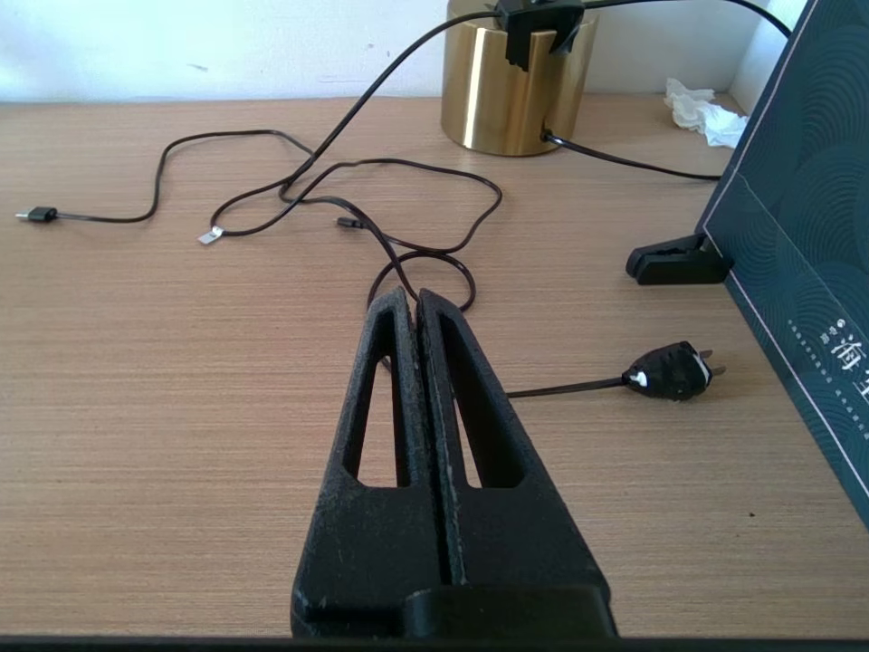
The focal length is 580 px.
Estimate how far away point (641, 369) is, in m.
0.33
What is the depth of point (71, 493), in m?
0.29
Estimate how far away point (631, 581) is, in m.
0.26
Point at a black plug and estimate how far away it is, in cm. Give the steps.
Position in the image: (669, 374)
Endpoints: (665, 347), (683, 400)
Size in the image = √((683 - 665)² + (400 - 347)²) = 56 px
Actual size ≈ 3.1 cm
Depth = focal length × actual size / size in the image = 580 × 3.1 / 56 = 32.1 cm
